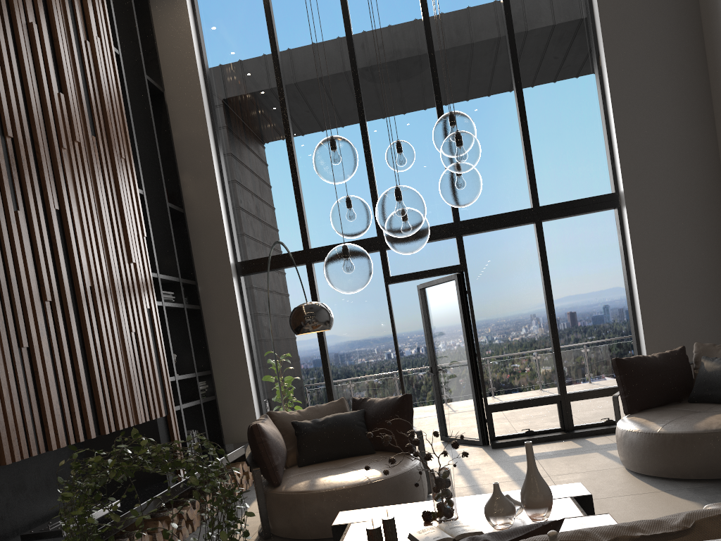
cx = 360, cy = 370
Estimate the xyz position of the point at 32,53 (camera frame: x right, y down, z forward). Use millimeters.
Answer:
(-2289, -2208, 4295)

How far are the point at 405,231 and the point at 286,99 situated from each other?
4.94 meters

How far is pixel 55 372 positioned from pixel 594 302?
17.5 ft

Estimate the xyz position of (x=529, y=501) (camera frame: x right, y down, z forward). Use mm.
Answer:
(819, 633, 2994)

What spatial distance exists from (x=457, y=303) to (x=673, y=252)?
227 cm

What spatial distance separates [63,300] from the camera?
166 inches

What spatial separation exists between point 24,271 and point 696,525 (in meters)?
3.85

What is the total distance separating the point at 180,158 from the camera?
6.97 metres

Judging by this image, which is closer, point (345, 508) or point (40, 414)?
point (40, 414)

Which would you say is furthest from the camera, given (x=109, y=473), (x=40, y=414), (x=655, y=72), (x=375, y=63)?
(x=375, y=63)

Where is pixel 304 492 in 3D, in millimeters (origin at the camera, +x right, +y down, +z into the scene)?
(-405, 880, 4455)

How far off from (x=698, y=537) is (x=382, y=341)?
5.67 metres

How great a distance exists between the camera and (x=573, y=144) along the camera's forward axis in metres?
6.66

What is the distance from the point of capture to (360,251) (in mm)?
2886

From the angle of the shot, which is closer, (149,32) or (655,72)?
(655,72)

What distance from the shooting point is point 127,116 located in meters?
5.99

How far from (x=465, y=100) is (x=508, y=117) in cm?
50

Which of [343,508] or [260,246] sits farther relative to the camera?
[260,246]

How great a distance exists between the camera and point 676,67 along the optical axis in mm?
6225

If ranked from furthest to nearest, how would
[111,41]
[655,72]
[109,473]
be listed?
1. [655,72]
2. [111,41]
3. [109,473]

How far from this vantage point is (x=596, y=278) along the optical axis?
6.71 metres

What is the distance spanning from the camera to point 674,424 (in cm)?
459

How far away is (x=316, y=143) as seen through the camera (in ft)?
23.0
